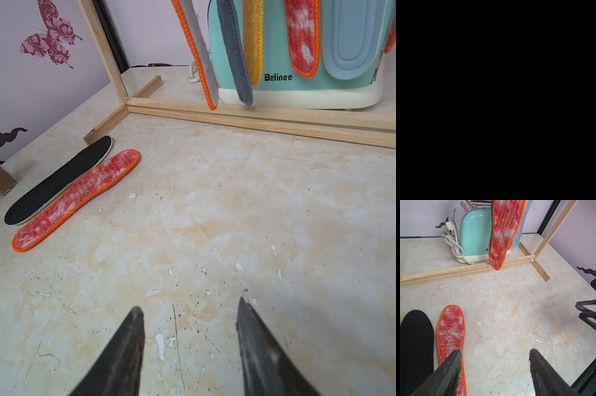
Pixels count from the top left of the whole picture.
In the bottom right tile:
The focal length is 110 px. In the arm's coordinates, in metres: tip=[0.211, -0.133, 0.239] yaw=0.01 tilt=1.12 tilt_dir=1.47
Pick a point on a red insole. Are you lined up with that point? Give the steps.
Red insole: pixel (450, 332)
Spot straight below the gripper: (473, 371)
Error right in the picture ≈ -0.072 m
Error up in the picture ≈ 0.085 m
Picture right, in the arm's axes = (cos(yaw), sin(yaw)) = (cos(0.01), sin(0.01)) = (1.000, 0.010)
Picture up, in the arm's axes = (-sin(yaw), cos(yaw)) = (-0.010, 1.000)
Move = error right · picture right + error up · picture up = -0.072 · (1.000, 0.010) + 0.085 · (-0.010, 1.000) = (-0.073, 0.084) m
Target = tip + move = (0.211, -0.133) + (-0.073, 0.084) = (0.138, -0.049) m
Distance to move = √((-0.073)² + 0.084²) = 0.111 m
Lined up (within 0.02 m)? 0.111 ≥ 0.02, so no
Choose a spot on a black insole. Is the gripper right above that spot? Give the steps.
Black insole: pixel (415, 344)
Spot straight below the gripper: (473, 371)
Error right in the picture ≈ -0.150 m
Error up in the picture ≈ 0.052 m
Picture right, in the arm's axes = (cos(yaw), sin(yaw)) = (cos(0.01), sin(0.01)) = (1.000, 0.010)
Picture up, in the arm's axes = (-sin(yaw), cos(yaw)) = (-0.010, 1.000)
Move = error right · picture right + error up · picture up = -0.150 · (1.000, 0.010) + 0.052 · (-0.010, 1.000) = (-0.151, 0.050) m
Target = tip + move = (0.211, -0.133) + (-0.151, 0.050) = (0.060, -0.083) m
Distance to move = √((-0.151)² + 0.050²) = 0.159 m
Lined up (within 0.02 m)? 0.159 ≥ 0.02, so no
